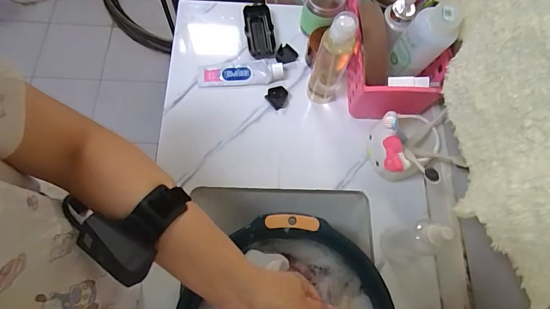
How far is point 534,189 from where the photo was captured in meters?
0.308

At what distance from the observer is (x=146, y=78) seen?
65.00 inches

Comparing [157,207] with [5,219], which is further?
[157,207]

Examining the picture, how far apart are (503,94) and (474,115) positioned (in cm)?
5.1

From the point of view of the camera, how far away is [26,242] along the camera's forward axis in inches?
10.17

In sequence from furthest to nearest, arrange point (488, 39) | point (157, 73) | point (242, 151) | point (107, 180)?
1. point (157, 73)
2. point (242, 151)
3. point (488, 39)
4. point (107, 180)

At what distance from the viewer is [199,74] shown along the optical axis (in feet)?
2.116

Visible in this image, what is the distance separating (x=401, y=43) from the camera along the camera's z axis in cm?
52.6

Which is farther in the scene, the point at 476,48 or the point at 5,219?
the point at 476,48

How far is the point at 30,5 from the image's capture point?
175.7cm

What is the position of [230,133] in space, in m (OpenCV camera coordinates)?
(-0.077, -0.037, 0.606)

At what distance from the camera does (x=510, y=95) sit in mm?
365

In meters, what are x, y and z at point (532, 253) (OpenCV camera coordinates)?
(0.232, 0.089, 0.323)

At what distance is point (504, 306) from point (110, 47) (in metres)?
1.823

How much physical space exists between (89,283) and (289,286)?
0.619 ft

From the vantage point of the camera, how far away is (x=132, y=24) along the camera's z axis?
5.532ft

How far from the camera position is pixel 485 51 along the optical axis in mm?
393

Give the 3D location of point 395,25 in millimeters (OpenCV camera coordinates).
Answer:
(193, -207, 560)

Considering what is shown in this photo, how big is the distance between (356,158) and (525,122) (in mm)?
283

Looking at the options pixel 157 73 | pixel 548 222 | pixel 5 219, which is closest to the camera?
pixel 5 219

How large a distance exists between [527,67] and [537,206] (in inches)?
5.33

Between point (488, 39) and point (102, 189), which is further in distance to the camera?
point (488, 39)

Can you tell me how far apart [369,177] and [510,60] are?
0.293 meters
